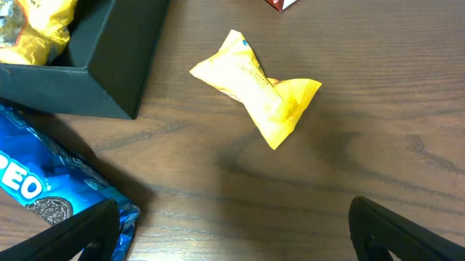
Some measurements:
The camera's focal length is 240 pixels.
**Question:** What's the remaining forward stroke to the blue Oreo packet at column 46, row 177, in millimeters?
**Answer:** 64 millimeters.

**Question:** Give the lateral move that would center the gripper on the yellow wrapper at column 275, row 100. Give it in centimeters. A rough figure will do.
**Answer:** Right: 3 centimeters.

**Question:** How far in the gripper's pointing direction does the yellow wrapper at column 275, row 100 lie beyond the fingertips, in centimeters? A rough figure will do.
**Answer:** 11 centimeters.

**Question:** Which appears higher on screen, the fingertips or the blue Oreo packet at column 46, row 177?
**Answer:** The blue Oreo packet at column 46, row 177.

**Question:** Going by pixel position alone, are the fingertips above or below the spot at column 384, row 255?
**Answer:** Above.

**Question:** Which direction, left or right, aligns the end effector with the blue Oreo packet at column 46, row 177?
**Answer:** Left.

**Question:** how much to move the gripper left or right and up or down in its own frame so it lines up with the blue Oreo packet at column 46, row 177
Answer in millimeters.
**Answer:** Left: 132 millimeters, down: 29 millimeters.

